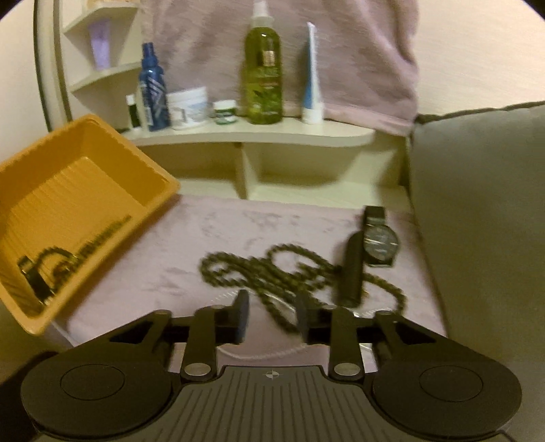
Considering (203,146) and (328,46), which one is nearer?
(328,46)

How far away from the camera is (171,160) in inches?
18.42

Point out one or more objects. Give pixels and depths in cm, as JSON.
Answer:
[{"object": "dark-faced wristwatch", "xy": [379, 240], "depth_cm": 26.3}, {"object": "grey cushion", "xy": [476, 204], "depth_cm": 16.5}, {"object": "small green-labelled jar", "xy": [225, 112], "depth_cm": 34.4}, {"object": "mauve cloth", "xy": [191, 245], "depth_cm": 29.4}, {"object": "white cream jar", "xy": [187, 107], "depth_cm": 33.7}, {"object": "cream shelf", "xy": [273, 136], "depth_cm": 30.8}]

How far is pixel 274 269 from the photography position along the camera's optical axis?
0.248 m

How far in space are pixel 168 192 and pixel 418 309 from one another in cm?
33.4

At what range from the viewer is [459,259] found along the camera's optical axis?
0.601 feet

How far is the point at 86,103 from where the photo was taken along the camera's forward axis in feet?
1.175

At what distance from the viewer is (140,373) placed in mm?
50

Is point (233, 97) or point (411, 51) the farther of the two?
point (233, 97)

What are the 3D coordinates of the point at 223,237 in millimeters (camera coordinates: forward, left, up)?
(304, 57, -5)

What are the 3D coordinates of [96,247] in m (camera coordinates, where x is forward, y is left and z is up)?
(0.274, 0.227, -0.018)

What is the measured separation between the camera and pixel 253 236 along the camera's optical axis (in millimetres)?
302

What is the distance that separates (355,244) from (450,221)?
103 mm

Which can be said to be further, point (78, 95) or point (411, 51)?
point (78, 95)

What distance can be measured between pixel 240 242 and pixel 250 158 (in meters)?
0.141

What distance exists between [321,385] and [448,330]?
20.7cm

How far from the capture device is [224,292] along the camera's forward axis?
9.35 inches

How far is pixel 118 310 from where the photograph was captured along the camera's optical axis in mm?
218
